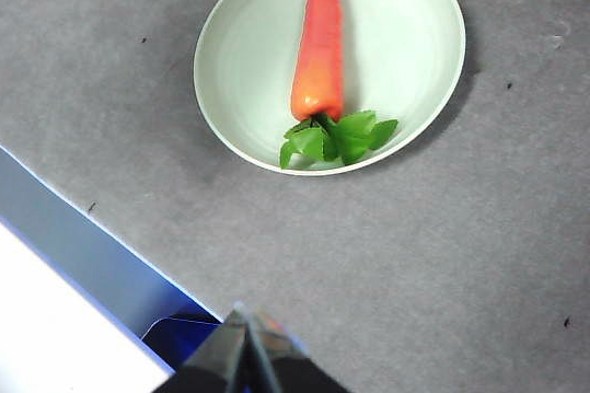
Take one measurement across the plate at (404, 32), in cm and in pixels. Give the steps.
True size ≈ 19.9 cm
Opposite edges: (194, 69), (461, 69)
Size in the image = 461 - 194 = 267 px
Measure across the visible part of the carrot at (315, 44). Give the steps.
True size ≈ 3.1 cm
Opposite edges: (300, 44), (342, 44)
Size in the image = 342 - 300 = 42 px
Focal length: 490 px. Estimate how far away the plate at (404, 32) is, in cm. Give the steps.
Depth = focal length · true size / size in the image = 490 · 19.9 / 267 = 36.5 cm
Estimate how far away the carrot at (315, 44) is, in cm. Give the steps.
Depth = focal length · true size / size in the image = 490 · 3.1 / 42 = 36.2 cm
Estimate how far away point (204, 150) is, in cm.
40.0
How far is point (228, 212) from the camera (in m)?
0.38
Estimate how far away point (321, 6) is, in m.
0.38
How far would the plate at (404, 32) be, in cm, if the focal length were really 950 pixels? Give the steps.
Depth = focal length · true size / size in the image = 950 · 19.9 / 267 = 70.8 cm
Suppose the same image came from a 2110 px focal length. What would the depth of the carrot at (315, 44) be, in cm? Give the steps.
Depth = focal length · true size / size in the image = 2110 · 3.1 / 42 = 155.7 cm
